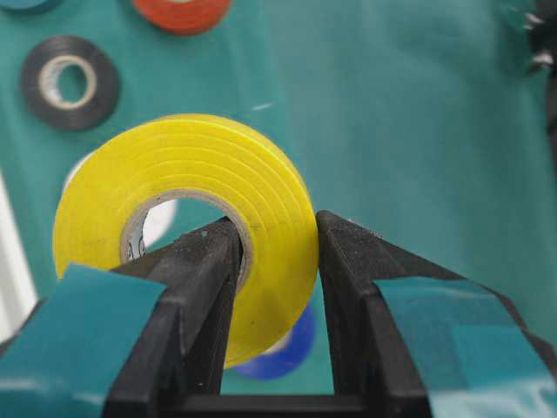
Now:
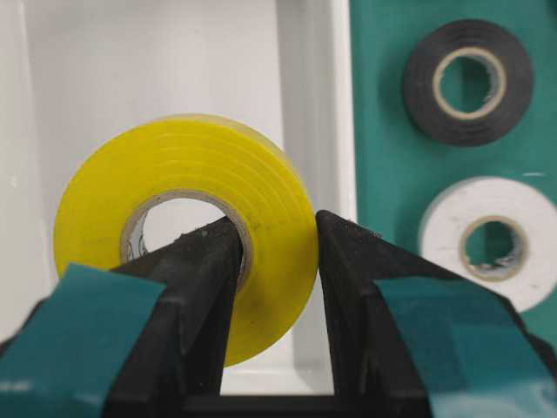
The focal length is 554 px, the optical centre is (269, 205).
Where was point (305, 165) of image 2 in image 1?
out of view
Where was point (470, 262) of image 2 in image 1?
hidden
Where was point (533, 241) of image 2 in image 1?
hidden
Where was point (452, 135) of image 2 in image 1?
[66, 121]
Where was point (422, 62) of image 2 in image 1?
[32, 73]
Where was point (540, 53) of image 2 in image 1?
[128, 53]
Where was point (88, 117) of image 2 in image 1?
out of view
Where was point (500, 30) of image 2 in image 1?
[83, 40]
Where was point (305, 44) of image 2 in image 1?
out of view
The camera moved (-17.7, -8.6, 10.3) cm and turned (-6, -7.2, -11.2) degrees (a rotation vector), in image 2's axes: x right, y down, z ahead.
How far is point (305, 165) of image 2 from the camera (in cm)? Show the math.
Match in image 1: out of view, so can't triangulate
Estimated depth: about 33.1 cm
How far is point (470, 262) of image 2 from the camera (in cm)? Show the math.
Match in image 1: hidden, so can't triangulate
Estimated depth: about 32.0 cm
